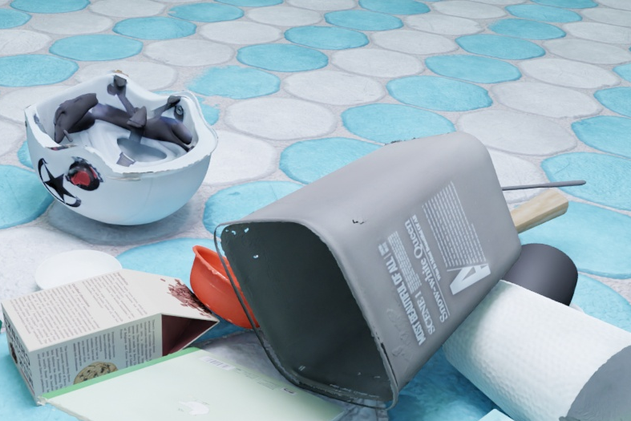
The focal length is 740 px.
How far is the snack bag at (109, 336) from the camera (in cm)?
78.5
